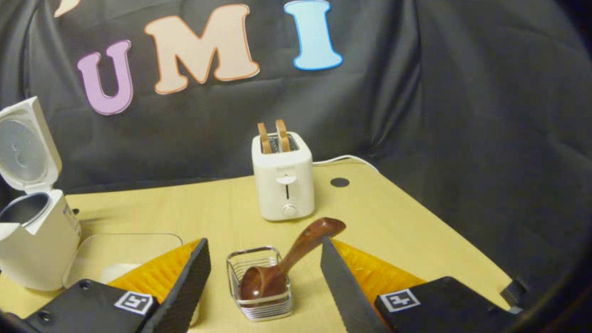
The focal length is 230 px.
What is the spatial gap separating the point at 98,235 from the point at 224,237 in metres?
0.341

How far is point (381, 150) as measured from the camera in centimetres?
79.1

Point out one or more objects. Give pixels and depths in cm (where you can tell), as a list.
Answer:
- wooden table [381, 224]: 44.4 cm
- wire chopstick holder [267, 308]
- white toaster [282, 177]: 42.8 cm
- brown wooden spoon [292, 256]: 23.5 cm
- cooker [28, 234]

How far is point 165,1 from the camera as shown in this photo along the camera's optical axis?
47.1 cm

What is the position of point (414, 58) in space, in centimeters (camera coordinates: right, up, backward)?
(46.4, 44.2, -68.5)

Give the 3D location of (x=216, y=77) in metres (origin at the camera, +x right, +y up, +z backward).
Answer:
(-0.246, 0.320, -0.634)

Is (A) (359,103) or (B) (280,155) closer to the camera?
(B) (280,155)

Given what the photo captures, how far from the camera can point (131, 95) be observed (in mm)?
573

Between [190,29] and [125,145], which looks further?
[125,145]

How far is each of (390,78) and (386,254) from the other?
65.3 centimetres

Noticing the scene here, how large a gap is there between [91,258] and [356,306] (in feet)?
1.782

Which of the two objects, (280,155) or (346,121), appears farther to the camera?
(346,121)

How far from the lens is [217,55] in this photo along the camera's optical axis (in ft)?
1.993

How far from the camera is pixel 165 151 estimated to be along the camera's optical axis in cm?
68.4

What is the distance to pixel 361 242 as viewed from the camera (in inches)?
15.80

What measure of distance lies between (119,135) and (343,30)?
0.891 m

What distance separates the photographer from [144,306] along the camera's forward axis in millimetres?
56

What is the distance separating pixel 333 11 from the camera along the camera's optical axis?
0.611 m
